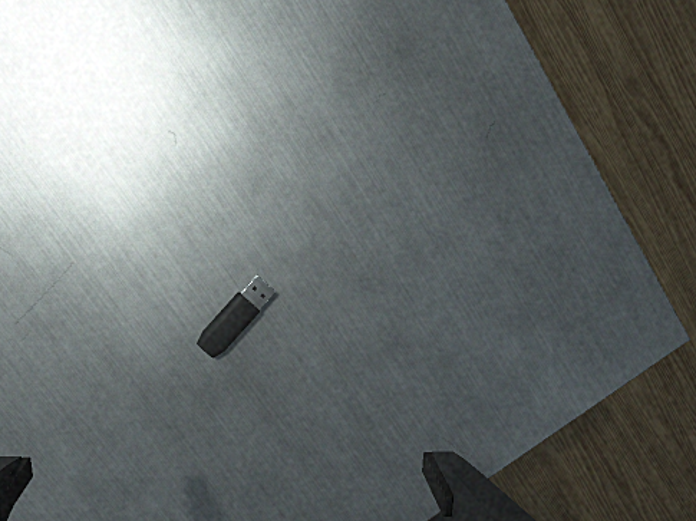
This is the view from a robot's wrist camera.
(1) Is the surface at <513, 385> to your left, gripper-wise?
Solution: nope
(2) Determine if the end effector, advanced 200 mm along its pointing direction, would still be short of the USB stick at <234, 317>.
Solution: nope
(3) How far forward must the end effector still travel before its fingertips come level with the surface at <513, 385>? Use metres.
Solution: 0.133
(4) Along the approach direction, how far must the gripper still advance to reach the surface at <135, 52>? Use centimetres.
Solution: 14.3
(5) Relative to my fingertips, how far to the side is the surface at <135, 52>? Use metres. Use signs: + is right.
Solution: -0.047
